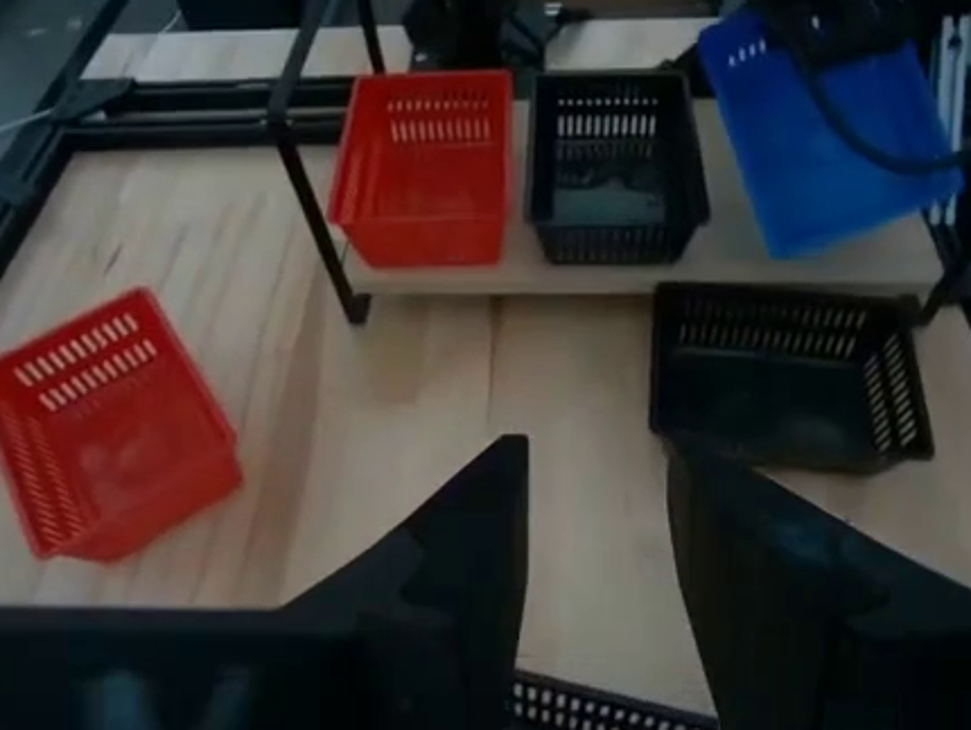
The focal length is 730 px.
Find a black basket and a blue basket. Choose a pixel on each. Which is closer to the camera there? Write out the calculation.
Black basket: pixel (786, 367), depth ≈ 49.3 cm
Blue basket: pixel (825, 195), depth ≈ 44.4 cm
Comparison: 44.4 < 49.3
Closer: blue basket
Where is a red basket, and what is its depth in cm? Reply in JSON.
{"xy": [114, 439], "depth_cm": 47.8}
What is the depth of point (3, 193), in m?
0.589
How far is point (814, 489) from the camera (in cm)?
44.6
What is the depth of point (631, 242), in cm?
47.6
